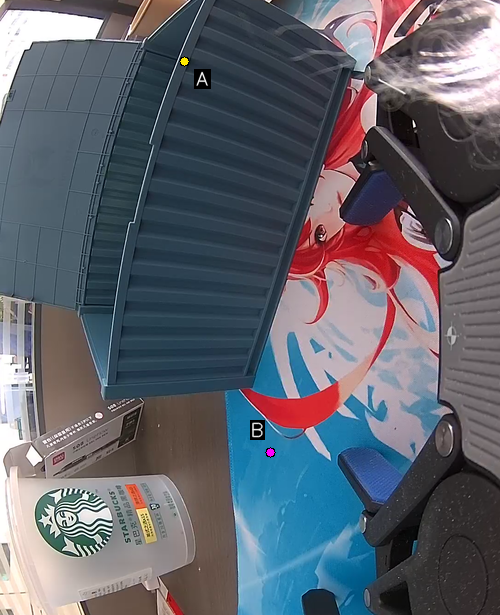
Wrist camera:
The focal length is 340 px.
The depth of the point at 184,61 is 11.8 cm.
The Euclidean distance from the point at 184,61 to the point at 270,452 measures 21.7 cm.
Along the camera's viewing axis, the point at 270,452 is 20.2 cm out.
